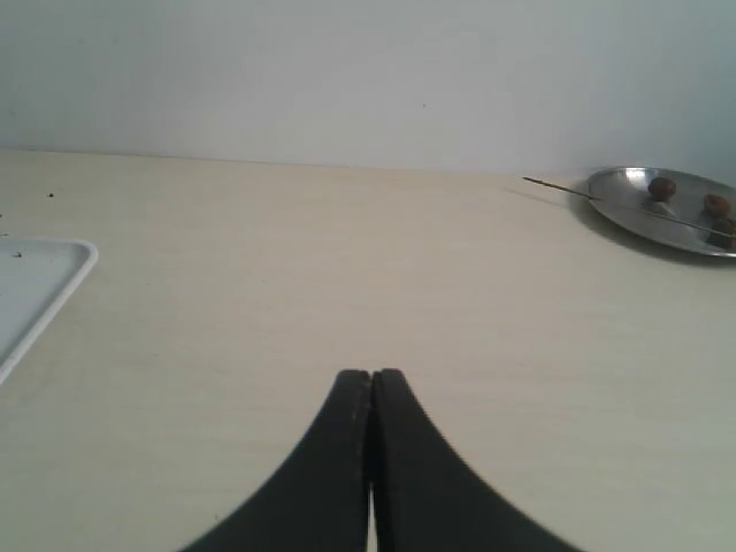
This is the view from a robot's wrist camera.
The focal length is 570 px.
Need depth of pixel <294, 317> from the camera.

Approximately 43.0 cm

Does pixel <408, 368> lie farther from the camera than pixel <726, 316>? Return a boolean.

False

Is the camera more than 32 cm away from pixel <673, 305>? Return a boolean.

True

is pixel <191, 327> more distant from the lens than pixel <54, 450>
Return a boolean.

True

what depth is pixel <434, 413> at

Approximately 36.0 cm

